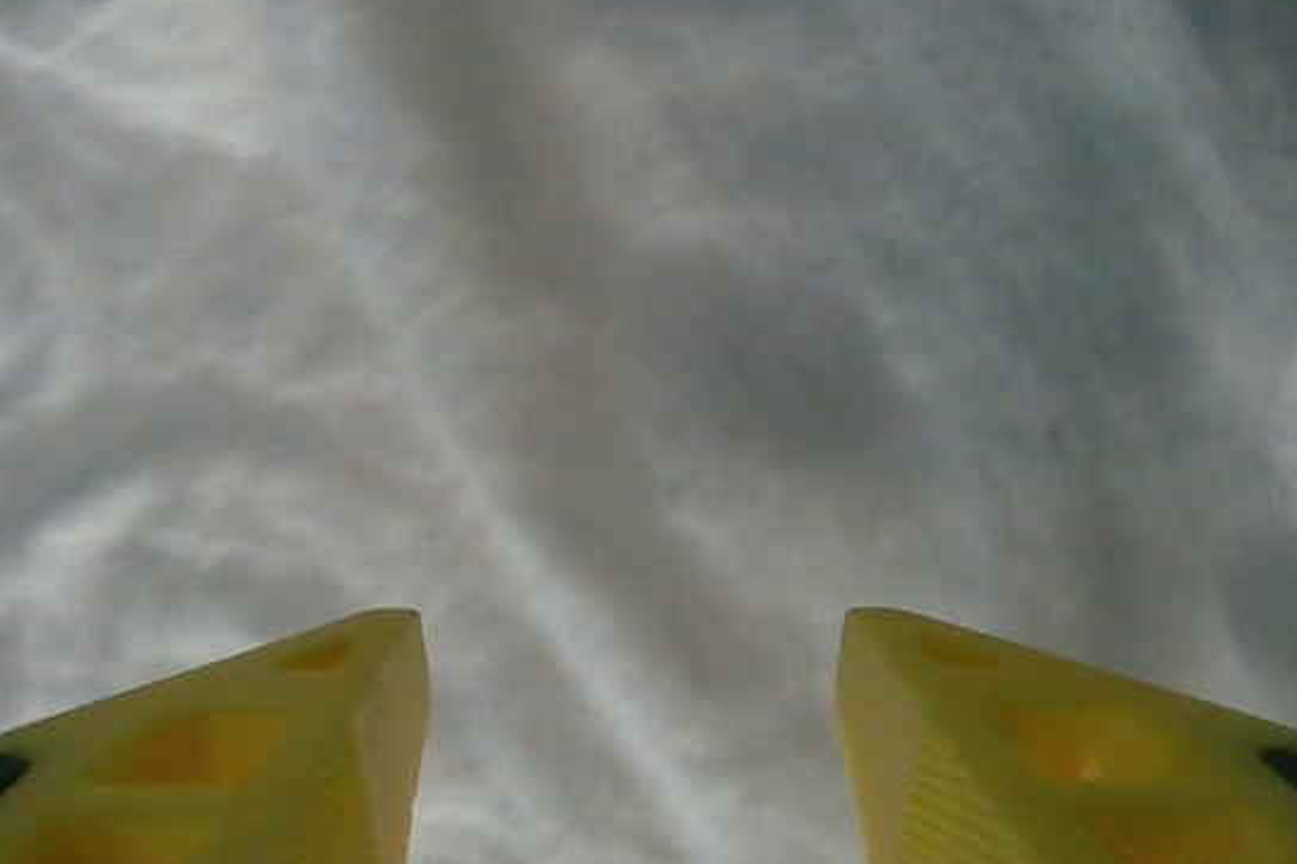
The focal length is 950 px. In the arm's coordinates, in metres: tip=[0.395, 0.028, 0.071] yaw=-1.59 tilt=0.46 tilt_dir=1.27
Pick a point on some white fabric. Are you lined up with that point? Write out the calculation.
White fabric: pixel (631, 198)
Going straight down, the gripper lands at: (779, 443)
Offset right in the image ≈ -0.023 m
Offset up in the image ≈ 0.034 m
Image right, in the arm's axes = (cos(yaw), sin(yaw)) = (cos(-1.59), sin(-1.59)) = (-0.019, -1.000)
Image up, in the arm's axes = (-sin(yaw), cos(yaw)) = (1.000, -0.019)
Move = offset right × image right + offset up × image up = -0.023 × (-0.019, -1.000) + 0.034 × (1.000, -0.019) = (0.034, 0.022) m
New position = tip + move = (0.395, 0.028) + (0.034, 0.022) = (0.429, 0.050) m
Length of the move = √(0.034² + 0.022²) = 0.040 m
Lined up (within 0.02 m)? 0.040 ≥ 0.02, so no
